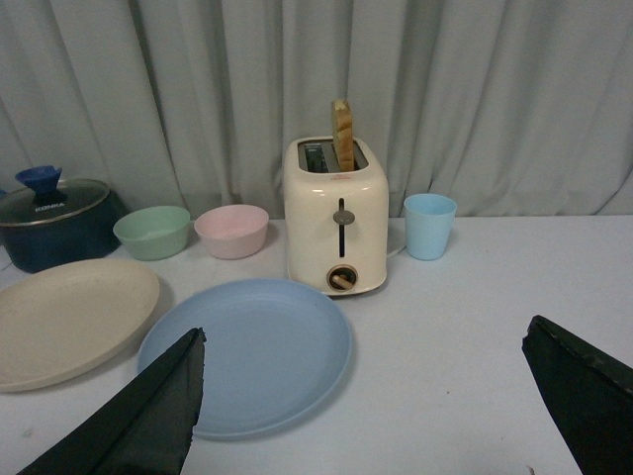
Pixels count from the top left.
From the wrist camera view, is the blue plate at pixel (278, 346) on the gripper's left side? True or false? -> true
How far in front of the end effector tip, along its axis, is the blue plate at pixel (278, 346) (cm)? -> about 25.2 cm
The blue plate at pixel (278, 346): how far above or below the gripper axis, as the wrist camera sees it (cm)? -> down 25.7 cm
